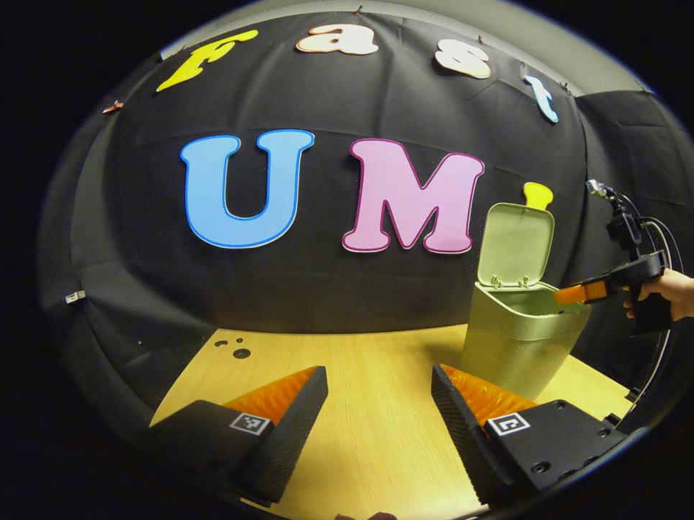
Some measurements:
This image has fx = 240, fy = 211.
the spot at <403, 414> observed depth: 36 cm
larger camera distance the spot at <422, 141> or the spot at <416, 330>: the spot at <416, 330>
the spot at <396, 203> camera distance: 50 cm
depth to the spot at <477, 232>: 53 cm
